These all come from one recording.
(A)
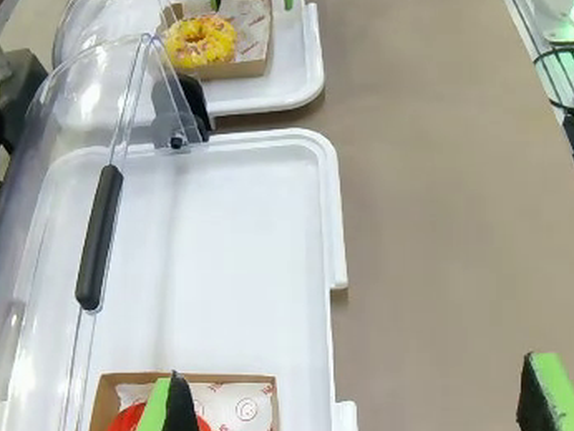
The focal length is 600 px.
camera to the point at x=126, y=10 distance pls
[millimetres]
782
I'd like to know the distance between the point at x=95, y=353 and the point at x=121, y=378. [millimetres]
57
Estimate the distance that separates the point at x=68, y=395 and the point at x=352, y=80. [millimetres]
443
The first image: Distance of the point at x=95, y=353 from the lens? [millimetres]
497
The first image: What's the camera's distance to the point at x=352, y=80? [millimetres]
664
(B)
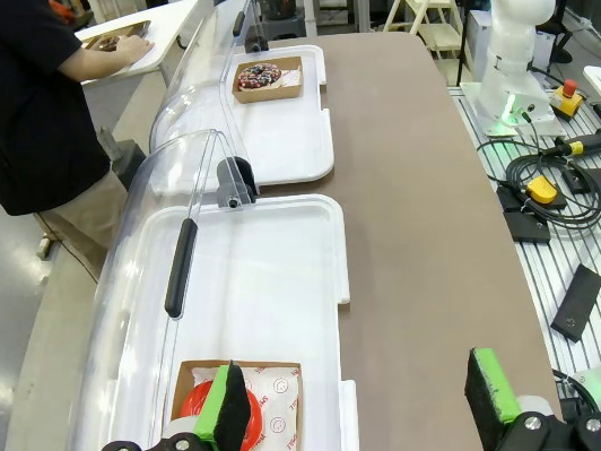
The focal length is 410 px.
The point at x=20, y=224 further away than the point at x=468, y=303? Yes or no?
Yes.
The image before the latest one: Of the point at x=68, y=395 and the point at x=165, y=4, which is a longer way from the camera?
point at x=165, y=4
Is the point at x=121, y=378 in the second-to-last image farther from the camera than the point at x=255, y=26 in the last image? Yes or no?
No.
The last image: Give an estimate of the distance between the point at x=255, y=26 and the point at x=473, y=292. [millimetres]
745
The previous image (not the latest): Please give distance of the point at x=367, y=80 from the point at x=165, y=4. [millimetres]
313
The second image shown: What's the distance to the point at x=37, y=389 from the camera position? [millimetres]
1405
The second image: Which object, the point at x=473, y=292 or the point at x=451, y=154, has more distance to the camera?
point at x=451, y=154
